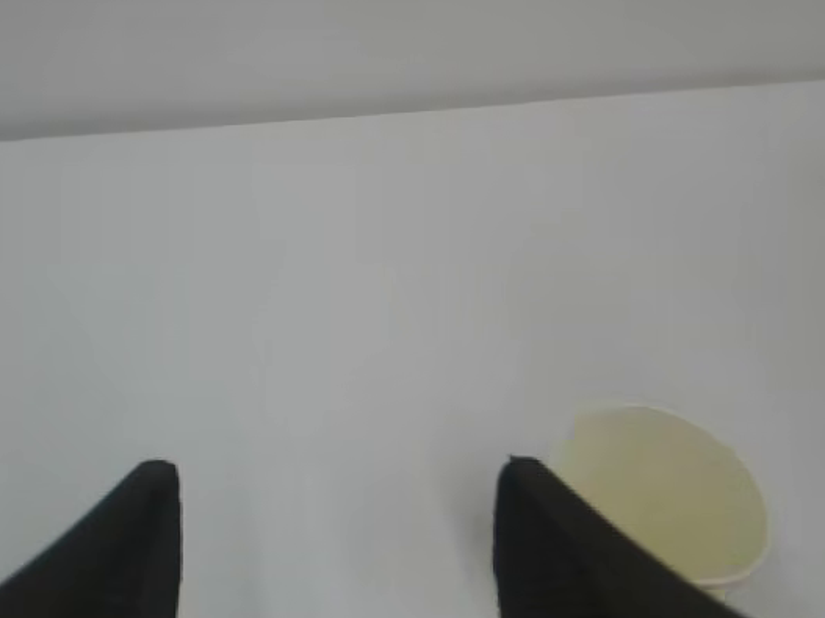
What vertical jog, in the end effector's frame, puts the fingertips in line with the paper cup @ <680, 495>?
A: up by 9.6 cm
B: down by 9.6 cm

B

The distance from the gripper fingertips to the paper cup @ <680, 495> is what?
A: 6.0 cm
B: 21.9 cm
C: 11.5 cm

B

